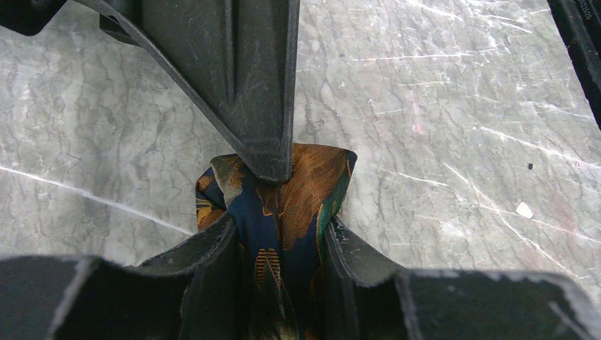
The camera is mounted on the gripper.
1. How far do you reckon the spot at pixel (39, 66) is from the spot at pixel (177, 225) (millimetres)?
142 mm
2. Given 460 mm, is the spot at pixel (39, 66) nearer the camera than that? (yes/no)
Yes
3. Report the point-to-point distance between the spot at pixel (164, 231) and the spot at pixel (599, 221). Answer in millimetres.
260 mm
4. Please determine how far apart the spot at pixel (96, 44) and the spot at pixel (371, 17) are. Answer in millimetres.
194 mm
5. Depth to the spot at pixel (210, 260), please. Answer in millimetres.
77 mm
